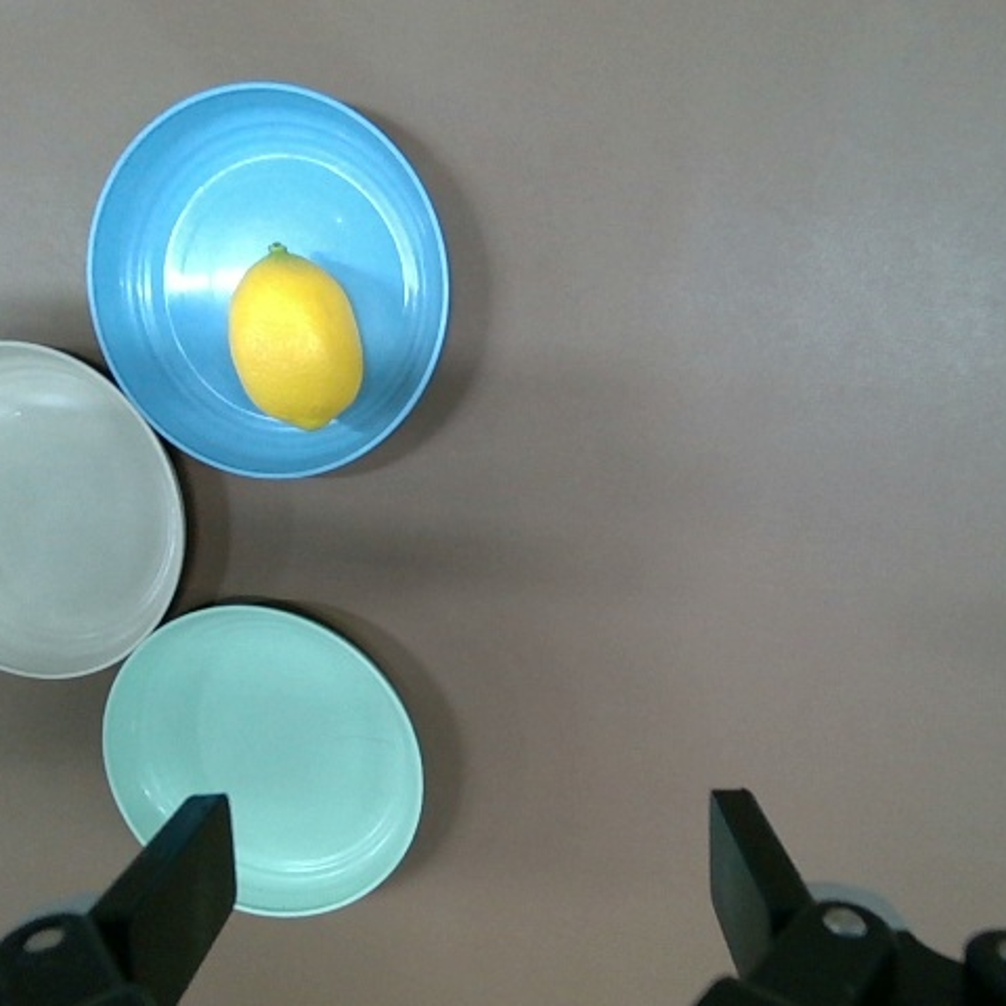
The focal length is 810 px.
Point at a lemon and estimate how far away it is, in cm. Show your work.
Position in the image: (296, 346)
Endpoints: (238, 285), (353, 400)
Apparent span = sqrt((353 - 238)^2 + (400 - 285)^2) = 163 px
Physical span: about 7.6 cm
Distance = focal length * physical span / apparent span = 810 * 7.6 / 163 = 37.8 cm
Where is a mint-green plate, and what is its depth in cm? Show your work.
Position in the image: (250, 703)
Endpoints: (129, 661), (405, 852)
Apparent span = sqrt((405 - 129)^2 + (852 - 661)^2) = 336 px
Physical span: about 19.4 cm
Distance = focal length * physical span / apparent span = 810 * 19.4 / 336 = 46.8 cm
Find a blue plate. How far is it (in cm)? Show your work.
Position in the image: (244, 168)
Endpoints: (268, 82), (268, 476)
Apparent span = 476 - 82 = 394 px
Physical span: about 19.7 cm
Distance = focal length * physical span / apparent span = 810 * 19.7 / 394 = 40.5 cm
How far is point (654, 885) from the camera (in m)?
0.47
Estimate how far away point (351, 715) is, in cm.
47.4
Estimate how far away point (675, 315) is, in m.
0.41
